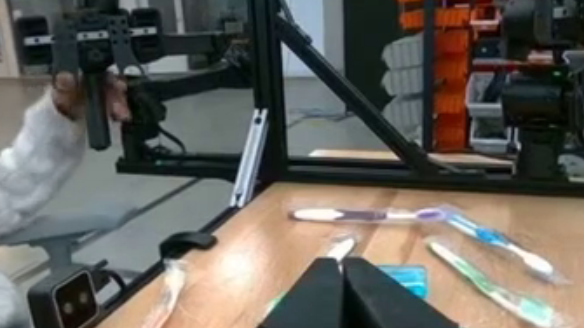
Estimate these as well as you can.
Prompt: Depth-wise, which is further back, the surface at 164,166 or the surface at 251,234?
Response: the surface at 164,166

Prompt: What's the z-distance of the surface at 215,168 from the camera in inches? Say it as you would aloud.
Response: thirty-three inches

Prompt: Depth-wise, how much farther is the surface at 328,21 than the surface at 408,208 in inches? Say it as you would aloud.
Response: one hundred seventy-two inches

Prompt: Hey, which is nearer the camera, the surface at 565,110 or the surface at 478,128?
Response: the surface at 565,110

Prompt: How distant is the surface at 565,110 from the surface at 478,128 in inches? Say it as you would aloud.
Response: seventy-three inches

Prompt: What is the Euclidean distance between the surface at 215,168 and the surface at 164,166 in inches? Say it as you would aloud.
Response: four inches

